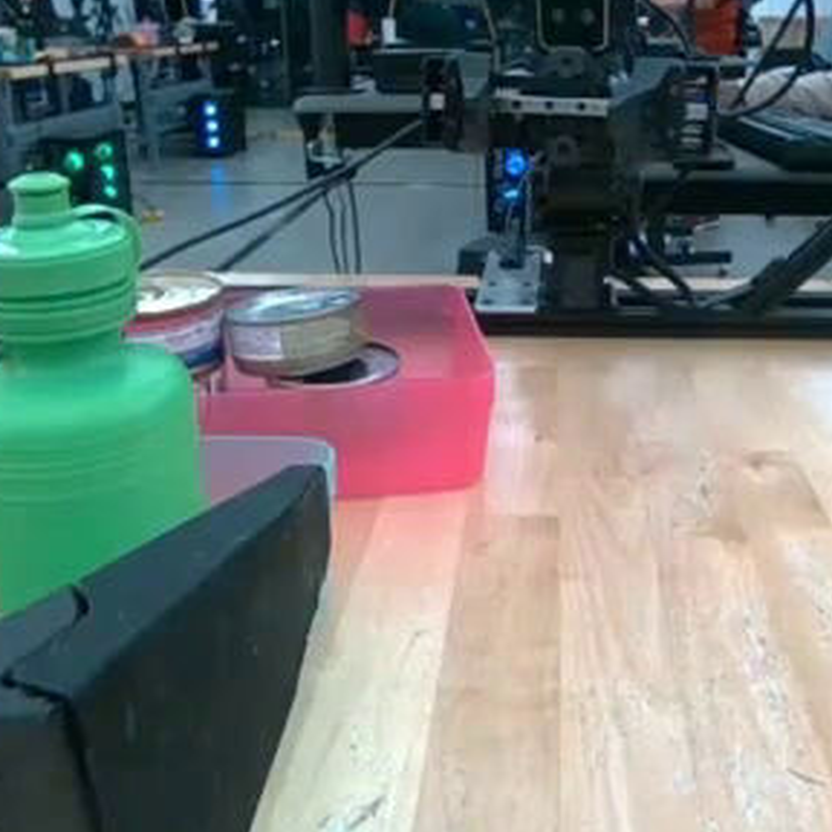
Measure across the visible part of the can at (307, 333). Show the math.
True span ≈ 8.2 cm
Edge pixels: (226, 333), (365, 333)
Span in the image = 365 − 226 = 139 px
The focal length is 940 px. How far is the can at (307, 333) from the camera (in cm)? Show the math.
Distance = focal length × true span / span in the image = 940 × 8.2 / 139 = 55.5 cm
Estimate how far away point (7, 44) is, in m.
4.175
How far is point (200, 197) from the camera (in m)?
4.345
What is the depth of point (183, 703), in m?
0.073
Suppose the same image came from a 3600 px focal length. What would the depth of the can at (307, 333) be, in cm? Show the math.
Distance = focal length × true span / span in the image = 3600 × 8.2 / 139 = 212.4 cm
